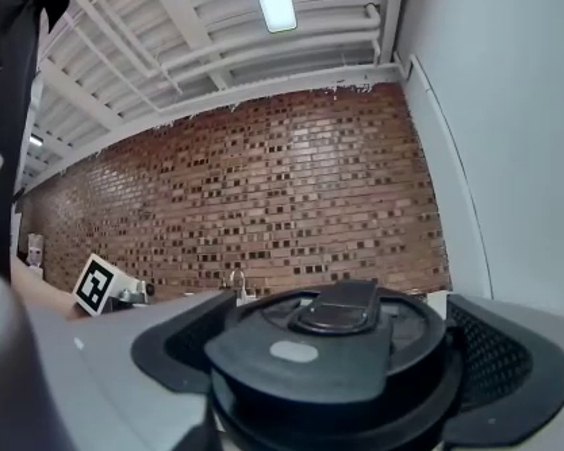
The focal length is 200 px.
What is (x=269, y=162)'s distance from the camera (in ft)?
5.04

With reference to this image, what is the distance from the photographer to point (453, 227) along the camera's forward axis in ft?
3.06

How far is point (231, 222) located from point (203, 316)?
1506 millimetres

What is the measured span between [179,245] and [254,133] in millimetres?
1091

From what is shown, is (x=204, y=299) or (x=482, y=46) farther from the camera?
(x=482, y=46)

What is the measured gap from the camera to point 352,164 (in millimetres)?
1342

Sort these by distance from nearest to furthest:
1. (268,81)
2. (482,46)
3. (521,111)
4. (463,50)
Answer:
(521,111) < (482,46) < (463,50) < (268,81)

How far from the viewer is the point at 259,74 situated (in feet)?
6.18

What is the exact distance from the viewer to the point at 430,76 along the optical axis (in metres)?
0.83

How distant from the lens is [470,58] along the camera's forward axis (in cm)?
46.1

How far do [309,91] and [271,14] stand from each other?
29.10 inches

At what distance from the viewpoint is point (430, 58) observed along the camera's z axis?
2.500 ft

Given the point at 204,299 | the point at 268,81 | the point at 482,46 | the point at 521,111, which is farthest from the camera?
the point at 268,81

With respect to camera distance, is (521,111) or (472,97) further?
(472,97)

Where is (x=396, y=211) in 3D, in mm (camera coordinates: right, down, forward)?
(748, -81, 1203)

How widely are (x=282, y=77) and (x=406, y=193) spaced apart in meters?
1.39

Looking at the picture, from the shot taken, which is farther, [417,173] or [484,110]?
[417,173]

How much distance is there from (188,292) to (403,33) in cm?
263.0

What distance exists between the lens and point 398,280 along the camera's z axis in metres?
1.15

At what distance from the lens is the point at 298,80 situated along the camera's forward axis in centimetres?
150.4

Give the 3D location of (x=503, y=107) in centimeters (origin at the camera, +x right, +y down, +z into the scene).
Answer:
(77.8, -41.8, 38.2)

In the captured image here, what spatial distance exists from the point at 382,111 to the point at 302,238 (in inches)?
46.42

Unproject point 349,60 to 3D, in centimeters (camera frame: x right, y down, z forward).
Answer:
(59.5, -167.2, 159.2)
